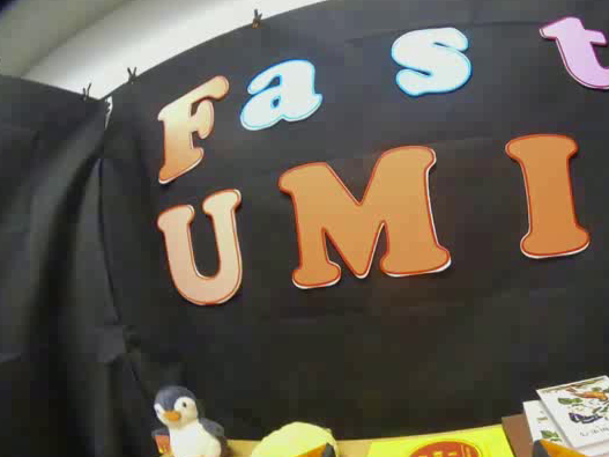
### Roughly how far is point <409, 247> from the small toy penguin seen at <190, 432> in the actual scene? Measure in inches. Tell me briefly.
The estimated distance from the small toy penguin seen at <190, 432> to point <409, 247> is 26.6 in.

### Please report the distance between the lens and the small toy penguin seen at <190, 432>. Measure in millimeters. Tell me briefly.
In camera coordinates, the small toy penguin seen at <190, 432> has a depth of 679 mm.

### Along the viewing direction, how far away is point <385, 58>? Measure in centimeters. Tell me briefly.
Along the camera's viewing axis, point <385, 58> is 91.4 cm out.

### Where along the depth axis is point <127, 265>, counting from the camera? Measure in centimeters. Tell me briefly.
Point <127, 265> appears at a camera distance of 117.7 cm.

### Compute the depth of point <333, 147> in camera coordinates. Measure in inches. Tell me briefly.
From where the picture was taken, point <333, 147> is about 36.8 in away.

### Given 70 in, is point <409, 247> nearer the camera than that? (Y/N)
Y.

